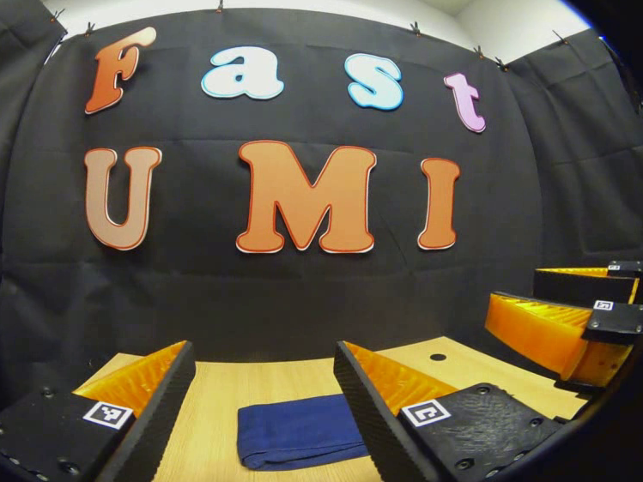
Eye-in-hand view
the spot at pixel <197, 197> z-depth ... 68.8 centimeters.
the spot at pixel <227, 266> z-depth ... 73.1 centimeters.
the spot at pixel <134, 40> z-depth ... 55.6 centimeters.
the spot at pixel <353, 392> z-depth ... 11.1 centimeters.
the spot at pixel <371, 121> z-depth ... 78.5 centimeters.
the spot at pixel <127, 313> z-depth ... 67.7 centimeters.
